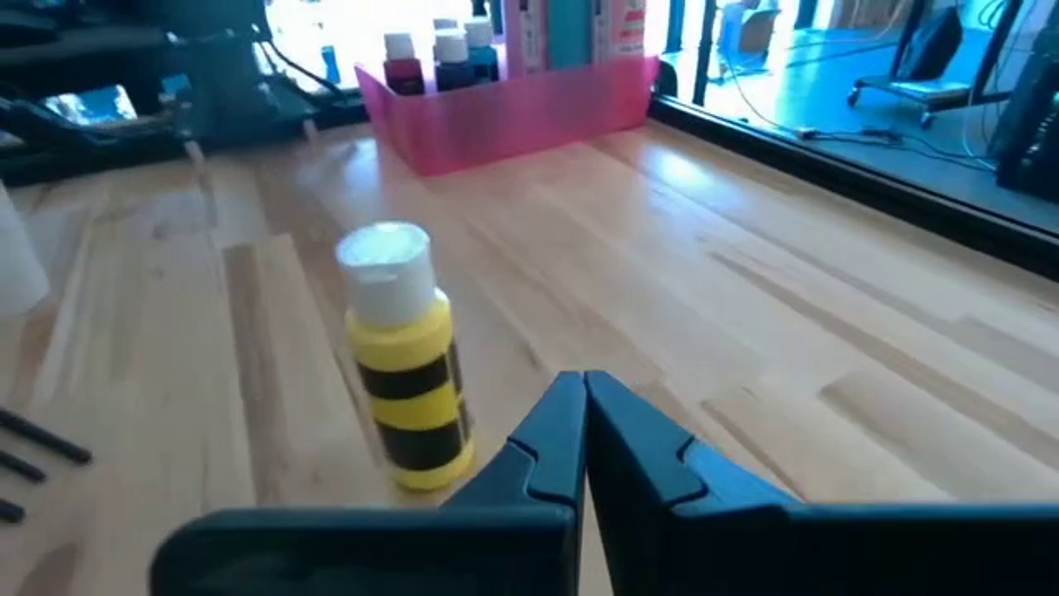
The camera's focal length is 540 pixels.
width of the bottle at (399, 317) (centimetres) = 3.1
